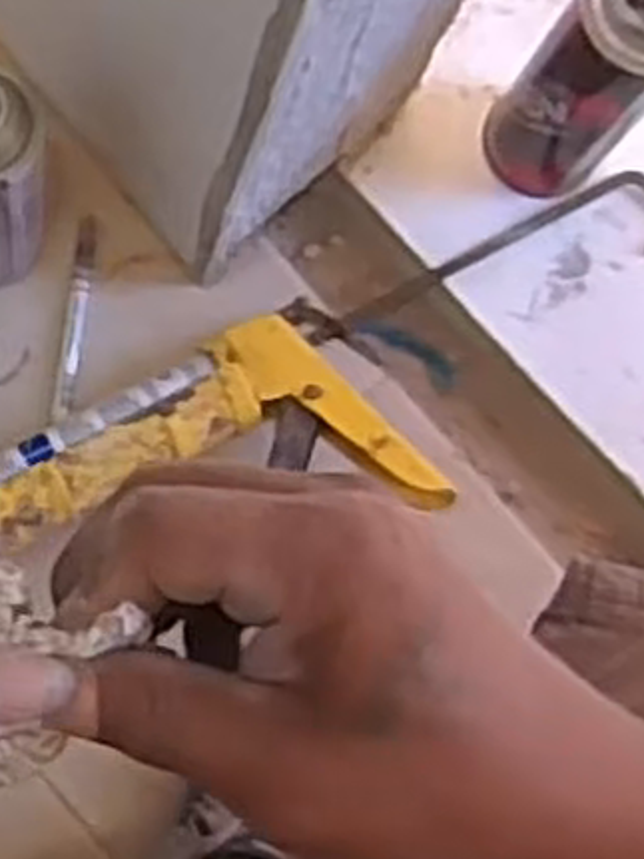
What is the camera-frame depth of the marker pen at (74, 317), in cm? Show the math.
Edge pixels: (92, 215), (59, 419)
Real span across the line of sight ~ 11.7 cm
Span in the image = sqrt((92 - 59)**2 + (419 - 215)**2) = 207 px
Focal length ~ 1480 px
Depth = focal length * real span / span in the image = 1480 * 11.7 / 207 = 83.7 cm
